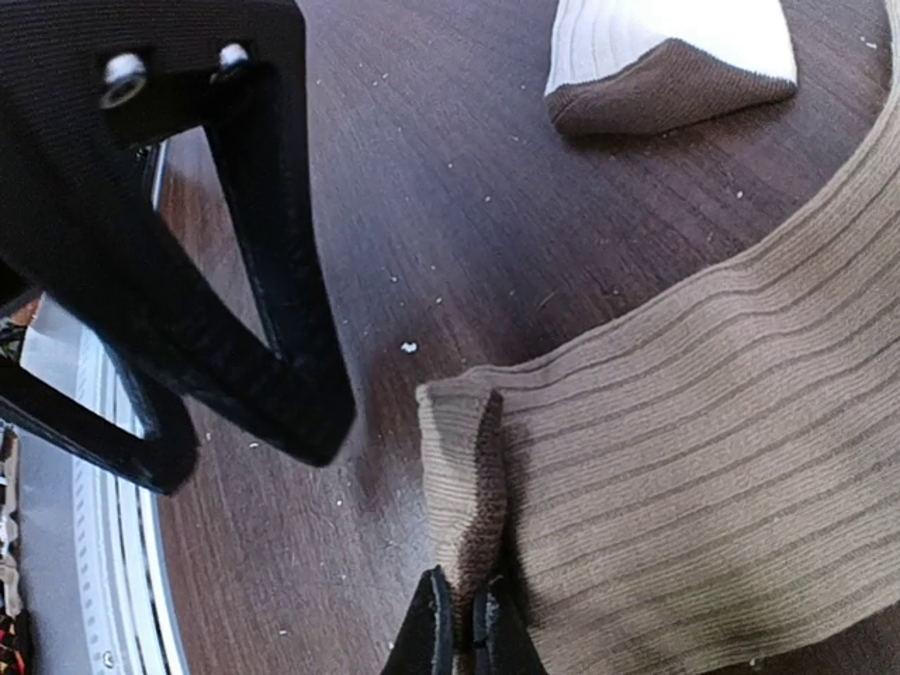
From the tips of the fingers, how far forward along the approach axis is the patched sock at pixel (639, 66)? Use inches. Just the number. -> 2.4
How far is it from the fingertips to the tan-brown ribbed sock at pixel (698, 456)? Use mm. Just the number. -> 55
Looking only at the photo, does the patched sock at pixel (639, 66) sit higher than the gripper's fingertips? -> yes
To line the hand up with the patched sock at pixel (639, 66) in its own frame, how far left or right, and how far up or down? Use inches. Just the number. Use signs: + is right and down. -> [+1.8, -4.3]
